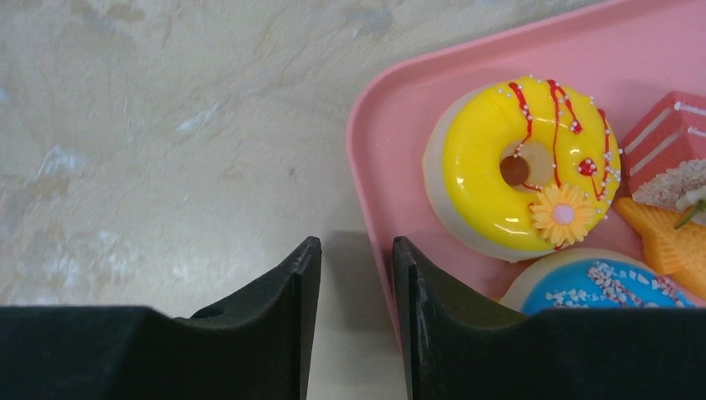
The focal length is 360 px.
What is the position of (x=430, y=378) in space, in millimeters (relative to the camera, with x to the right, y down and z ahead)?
(14, 35, 73)

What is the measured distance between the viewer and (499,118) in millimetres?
126

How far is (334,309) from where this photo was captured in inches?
6.18

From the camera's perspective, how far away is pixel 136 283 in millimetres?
165

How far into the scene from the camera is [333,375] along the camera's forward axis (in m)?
0.15

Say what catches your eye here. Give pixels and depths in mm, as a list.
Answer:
- pink tray (400, 100): 159 mm
- pink slice (666, 137): 123 mm
- yellow doughnut (520, 167): 135 mm

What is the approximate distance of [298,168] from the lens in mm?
162

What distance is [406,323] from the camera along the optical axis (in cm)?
10.5

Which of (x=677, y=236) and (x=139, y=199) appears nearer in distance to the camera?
(x=677, y=236)

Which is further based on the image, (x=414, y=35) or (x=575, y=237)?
(x=414, y=35)

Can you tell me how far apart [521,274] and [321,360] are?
90 millimetres

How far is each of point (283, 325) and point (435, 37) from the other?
140 mm

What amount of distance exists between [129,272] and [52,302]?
1.61 inches

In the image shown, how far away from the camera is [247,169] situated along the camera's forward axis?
0.16 metres

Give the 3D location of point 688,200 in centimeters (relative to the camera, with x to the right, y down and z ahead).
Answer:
(11.2, -0.2, 12.2)

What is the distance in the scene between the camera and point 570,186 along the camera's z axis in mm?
123
